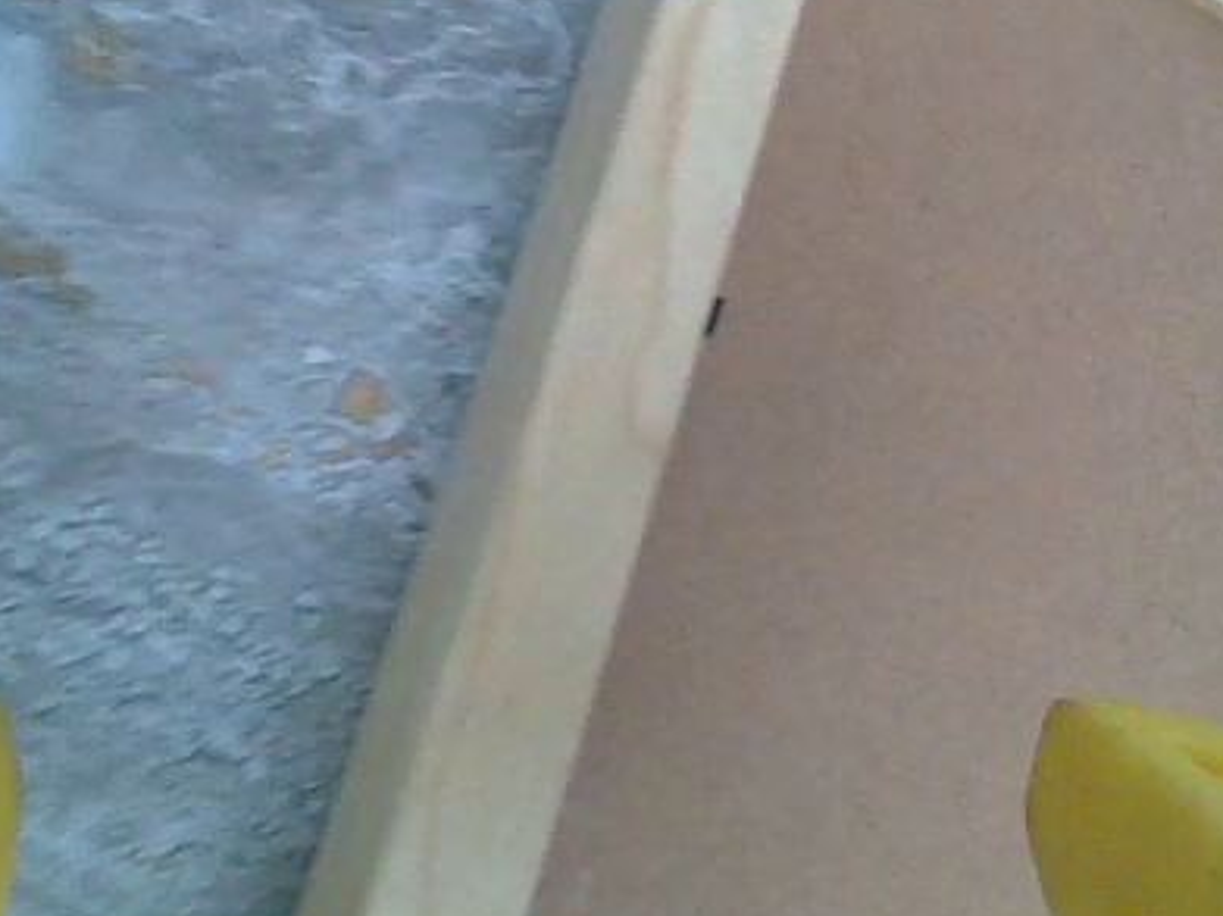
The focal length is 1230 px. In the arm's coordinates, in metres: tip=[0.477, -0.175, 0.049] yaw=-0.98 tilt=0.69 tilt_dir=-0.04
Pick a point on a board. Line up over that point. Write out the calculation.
Board: pixel (1055, 370)
Where the gripper would land: (445, 724)
Offset right in the picture ≈ 0.079 m
Offset up in the picture ≈ 0.032 m
Picture right, in the arm's axes = (cos(yaw), sin(yaw)) = (cos(-0.98), sin(-0.98)) = (0.557, -0.830)
Picture up, in the arm's axes = (-sin(yaw), cos(yaw)) = (0.830, 0.557)
Move = offset right · picture right + offset up · picture up = 0.079 · (0.557, -0.830) + 0.032 · (0.830, 0.557) = (0.071, -0.048) m
New position = tip + move = (0.477, -0.175) + (0.071, -0.048) = (0.548, -0.223) m
Length of the move = √(0.071² + (-0.048)²) = 0.086 m
Lined up already (within 0.02 m)? 0.086 ≥ 0.02, so no
